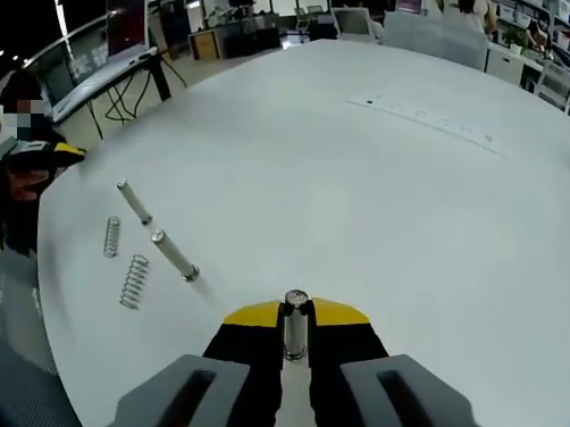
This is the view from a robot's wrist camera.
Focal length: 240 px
[INFO] depth of the spot at [103, 164] (centimetres): 36.7
[INFO] depth to the spot at [154, 183] (centimetres): 29.3
[INFO] depth reading for the spot at [379, 90] (centimetres): 40.7
[INFO] the spot at [103, 164] ↔ the spot at [379, 90] distance (centimetres): 56.5
